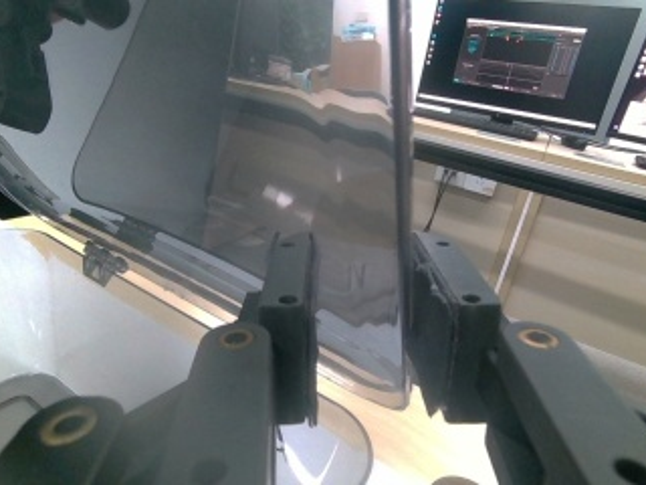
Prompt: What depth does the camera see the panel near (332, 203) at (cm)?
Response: approx. 9.9 cm

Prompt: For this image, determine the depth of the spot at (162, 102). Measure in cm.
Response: approx. 13.1 cm

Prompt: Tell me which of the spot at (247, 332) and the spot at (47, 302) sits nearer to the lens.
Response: the spot at (247, 332)

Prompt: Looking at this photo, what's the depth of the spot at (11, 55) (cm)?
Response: approx. 16.6 cm

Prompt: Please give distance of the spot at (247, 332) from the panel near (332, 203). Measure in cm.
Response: approx. 3.9 cm

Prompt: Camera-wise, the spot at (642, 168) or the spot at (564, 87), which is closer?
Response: the spot at (642, 168)

